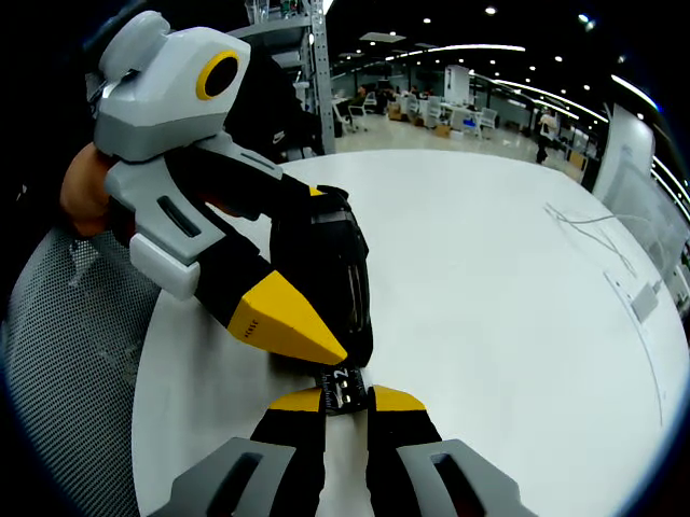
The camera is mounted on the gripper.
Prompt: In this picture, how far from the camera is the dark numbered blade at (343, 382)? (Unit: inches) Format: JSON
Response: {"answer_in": 4.4}

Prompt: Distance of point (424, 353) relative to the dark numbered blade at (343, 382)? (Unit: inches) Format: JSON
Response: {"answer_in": 2.3}

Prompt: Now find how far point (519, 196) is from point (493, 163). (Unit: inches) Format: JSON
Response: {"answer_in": 6.8}

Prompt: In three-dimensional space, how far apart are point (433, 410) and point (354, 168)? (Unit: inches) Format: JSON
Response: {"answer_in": 14.8}

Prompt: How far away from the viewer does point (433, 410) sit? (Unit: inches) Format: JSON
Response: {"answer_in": 4.3}

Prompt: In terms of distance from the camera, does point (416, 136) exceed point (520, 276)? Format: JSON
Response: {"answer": true}

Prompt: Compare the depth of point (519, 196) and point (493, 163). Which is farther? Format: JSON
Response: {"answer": "point (493, 163)"}

